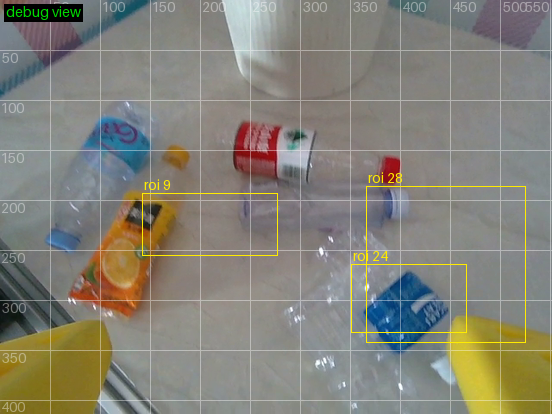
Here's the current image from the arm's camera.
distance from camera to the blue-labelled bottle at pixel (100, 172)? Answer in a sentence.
I'd say 39.1 cm.

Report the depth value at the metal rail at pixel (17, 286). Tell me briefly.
Close to 38.5 cm.

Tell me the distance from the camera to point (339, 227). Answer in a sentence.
Point (339, 227) sits about 37.3 cm away.

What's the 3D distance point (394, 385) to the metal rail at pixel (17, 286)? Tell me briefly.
Somewhere around 41.8 cm.

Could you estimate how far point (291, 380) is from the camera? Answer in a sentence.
The camera is 31.7 cm from point (291, 380).

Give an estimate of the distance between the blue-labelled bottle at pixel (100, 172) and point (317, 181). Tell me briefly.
approx 25.1 cm

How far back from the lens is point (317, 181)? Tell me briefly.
Somewhere near 39.2 cm.

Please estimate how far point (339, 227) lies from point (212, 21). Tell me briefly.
Straight line: 48.8 cm.

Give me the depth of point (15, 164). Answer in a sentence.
It's roughly 47.9 cm from the lens.

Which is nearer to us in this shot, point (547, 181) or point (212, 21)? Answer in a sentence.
Point (547, 181) is nearer the lens.

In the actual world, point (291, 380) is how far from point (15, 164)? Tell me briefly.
Approximately 47.4 cm.

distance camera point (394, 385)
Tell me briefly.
Depth: 30.9 cm.

